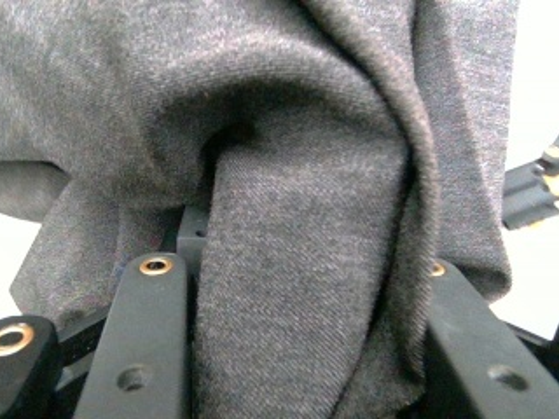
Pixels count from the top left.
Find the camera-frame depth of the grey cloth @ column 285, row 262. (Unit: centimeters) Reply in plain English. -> In this image, the depth of the grey cloth @ column 285, row 262 is roughly 6.8cm.
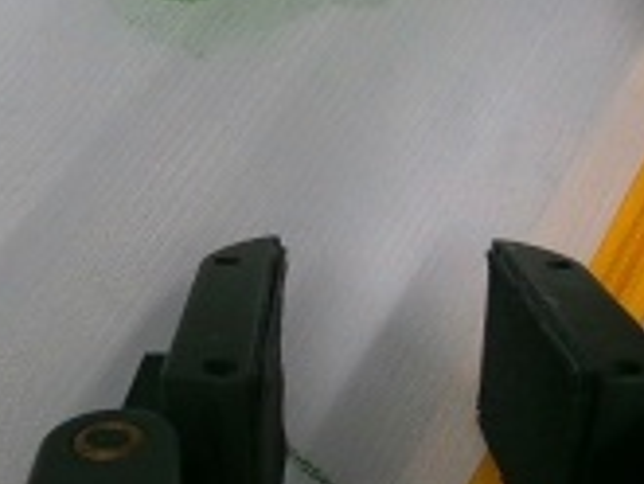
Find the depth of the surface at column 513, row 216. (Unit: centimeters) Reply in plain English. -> In this image, the depth of the surface at column 513, row 216 is roughly 12.0cm.
